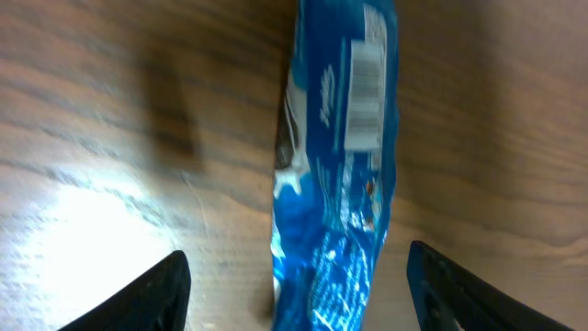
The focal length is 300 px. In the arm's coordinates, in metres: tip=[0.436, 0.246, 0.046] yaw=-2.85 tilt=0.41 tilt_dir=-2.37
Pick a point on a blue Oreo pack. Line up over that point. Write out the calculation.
Blue Oreo pack: at (335, 166)
Where the gripper would land: (253, 213)
Error right in the image: about 0.024 m
Error up in the image: about 0.028 m
Image right, in the arm's axes = (cos(yaw), sin(yaw)) = (cos(-2.85), sin(-2.85)) = (-0.958, -0.287)
Image up, in the arm's axes = (-sin(yaw), cos(yaw)) = (0.287, -0.958)
Move = error right * image right + error up * image up = 0.024 * (-0.958, -0.287) + 0.028 * (0.287, -0.958) = (-0.015, -0.034) m
New position = tip + move = (0.436, 0.246) + (-0.015, -0.034) = (0.421, 0.212) m
Distance to move = sqrt((-0.015)^2 + (-0.034)^2) = 0.037 m
Lined up to begin with (within 0.02 m)? 0.037 >= 0.02, so no
